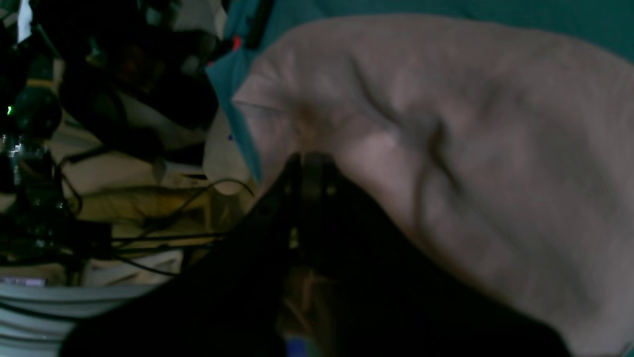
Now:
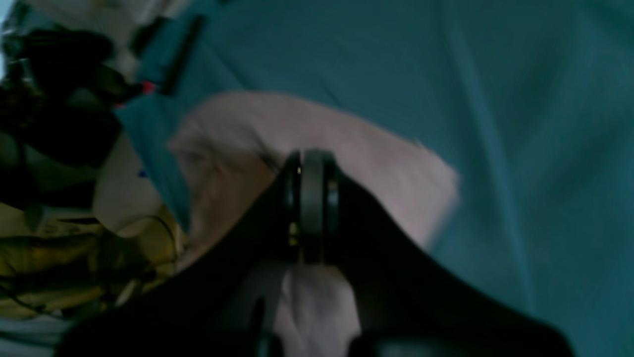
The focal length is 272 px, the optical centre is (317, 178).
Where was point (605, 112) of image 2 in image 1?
out of view
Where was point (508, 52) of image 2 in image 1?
out of view
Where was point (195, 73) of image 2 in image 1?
[278, 22]
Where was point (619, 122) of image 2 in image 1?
out of view
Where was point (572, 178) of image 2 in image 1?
out of view
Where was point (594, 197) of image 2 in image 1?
out of view
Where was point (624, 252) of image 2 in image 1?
out of view
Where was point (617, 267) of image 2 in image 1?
out of view
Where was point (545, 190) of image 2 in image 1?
out of view
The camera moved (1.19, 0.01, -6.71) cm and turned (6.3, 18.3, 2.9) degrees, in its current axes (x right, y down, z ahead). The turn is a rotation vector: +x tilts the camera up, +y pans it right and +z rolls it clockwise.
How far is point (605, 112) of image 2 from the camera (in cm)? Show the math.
Same point in image 1: out of view, so can't triangulate
Depth by eye: about 14.3 cm
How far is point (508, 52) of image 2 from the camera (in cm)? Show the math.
Same point in image 1: out of view, so can't triangulate
Depth by eye: about 17.7 cm
